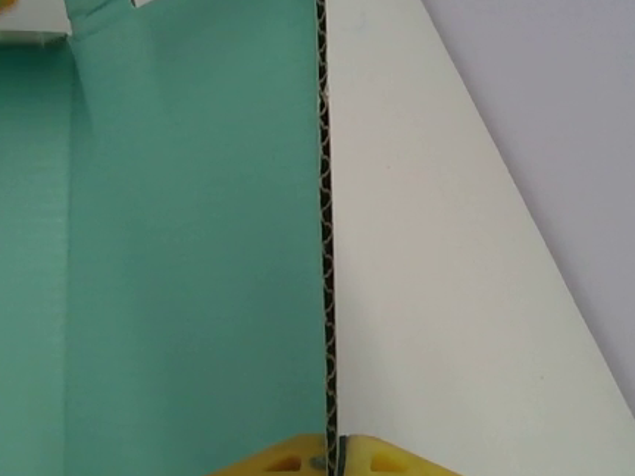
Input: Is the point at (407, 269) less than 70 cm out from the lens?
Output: yep
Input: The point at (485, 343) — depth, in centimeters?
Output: Looks like 40.9 cm.
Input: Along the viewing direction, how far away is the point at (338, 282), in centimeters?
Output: The point at (338, 282) sits about 35.2 cm away.
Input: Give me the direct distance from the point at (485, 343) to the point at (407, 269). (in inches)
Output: It comes to 3.2 in.
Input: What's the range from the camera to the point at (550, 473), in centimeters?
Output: Its depth is about 37.9 cm.
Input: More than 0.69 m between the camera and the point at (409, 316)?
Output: nope
